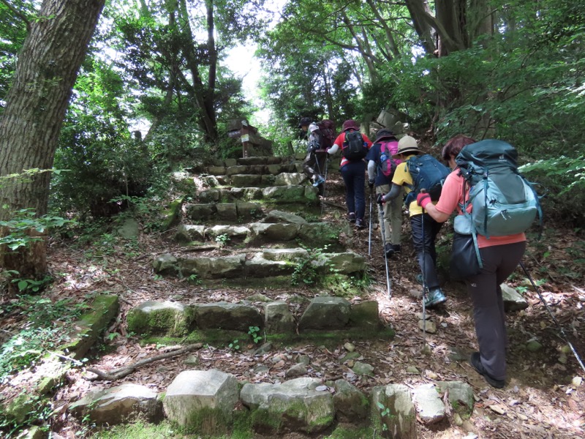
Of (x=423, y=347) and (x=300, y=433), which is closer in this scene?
(x=300, y=433)

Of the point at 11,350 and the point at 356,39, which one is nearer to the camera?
the point at 11,350

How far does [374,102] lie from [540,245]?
7.32 metres

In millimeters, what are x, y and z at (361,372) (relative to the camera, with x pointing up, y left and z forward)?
(-1375, -620, 2543)

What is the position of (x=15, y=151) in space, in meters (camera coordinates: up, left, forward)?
(0.77, 3.13, 3.21)

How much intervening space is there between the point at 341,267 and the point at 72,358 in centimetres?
297

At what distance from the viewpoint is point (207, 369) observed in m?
2.60

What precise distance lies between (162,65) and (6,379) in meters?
9.47

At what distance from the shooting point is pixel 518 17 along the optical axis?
3.72 metres

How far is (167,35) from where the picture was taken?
343 inches

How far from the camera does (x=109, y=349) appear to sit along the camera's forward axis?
271cm

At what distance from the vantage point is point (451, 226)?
15.3 ft

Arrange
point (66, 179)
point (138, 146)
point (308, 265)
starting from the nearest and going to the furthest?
1. point (308, 265)
2. point (66, 179)
3. point (138, 146)

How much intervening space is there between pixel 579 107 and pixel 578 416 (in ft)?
8.56

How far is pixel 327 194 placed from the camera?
7.07m

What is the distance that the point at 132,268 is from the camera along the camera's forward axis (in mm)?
3936

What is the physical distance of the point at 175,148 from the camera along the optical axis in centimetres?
722

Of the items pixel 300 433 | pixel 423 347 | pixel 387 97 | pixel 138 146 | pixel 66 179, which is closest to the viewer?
pixel 300 433

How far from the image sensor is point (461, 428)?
6.79 feet

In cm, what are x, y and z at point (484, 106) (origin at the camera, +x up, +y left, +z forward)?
(152, -258, 380)

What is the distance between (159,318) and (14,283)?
1553 mm

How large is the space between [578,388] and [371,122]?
28.3 ft

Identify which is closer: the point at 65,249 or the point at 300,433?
the point at 300,433
